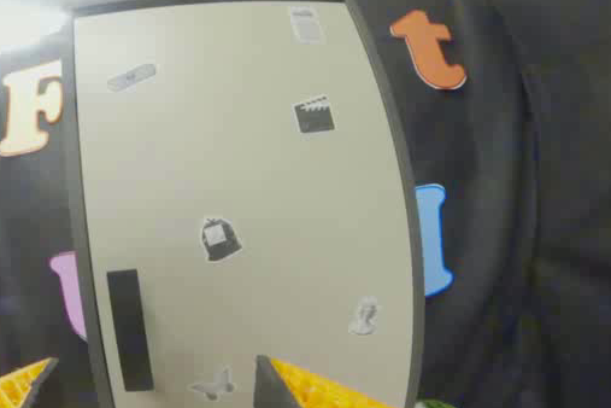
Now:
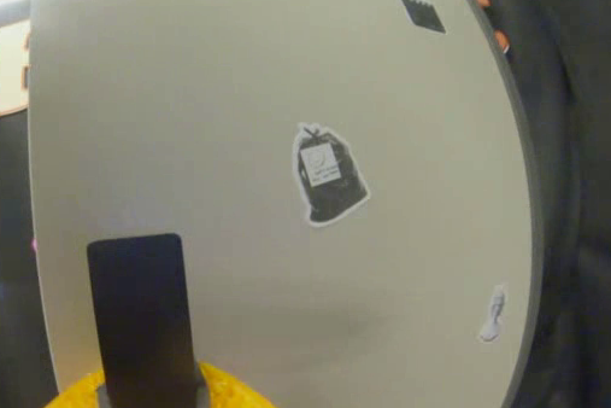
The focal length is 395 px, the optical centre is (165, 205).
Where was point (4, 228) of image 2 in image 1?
[24, 251]
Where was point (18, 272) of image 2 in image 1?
[37, 287]
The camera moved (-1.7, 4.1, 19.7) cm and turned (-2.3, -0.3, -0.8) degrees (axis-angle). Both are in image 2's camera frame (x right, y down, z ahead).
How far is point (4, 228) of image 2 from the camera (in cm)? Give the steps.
Match in image 1: (24, 251)
Lens distortion: too large to triangulate
Depth by eye ≈ 87.2 cm
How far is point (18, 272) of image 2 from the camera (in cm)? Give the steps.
Match in image 1: (37, 287)
Lens distortion: too large to triangulate
Depth by eye ≈ 84.6 cm
